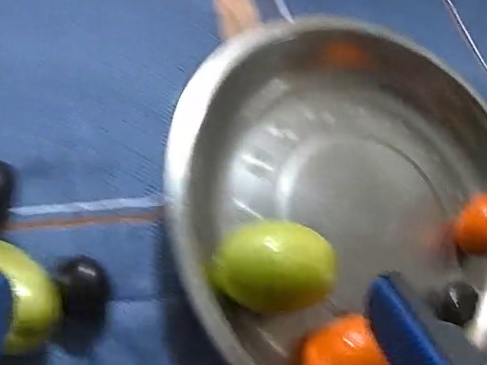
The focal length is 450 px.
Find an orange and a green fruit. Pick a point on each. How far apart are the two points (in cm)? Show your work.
Orange: pixel (344, 363), depth: about 15.7 cm
Green fruit: pixel (271, 263), depth: about 17.0 cm
Difference in the image plane: about 5.0 cm
Depth difference = 17.0 - 15.7 = 1.3 cm
Straight-line distance = sqrt(difference in the image plane^2 + depth difference^2) = sqrt(5.0^2 + 1.3^2) = 5.2 cm
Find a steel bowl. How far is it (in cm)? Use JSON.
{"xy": [327, 124], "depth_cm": 25.3}
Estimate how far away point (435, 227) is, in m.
0.235
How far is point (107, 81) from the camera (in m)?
0.233
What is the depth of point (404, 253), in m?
0.223
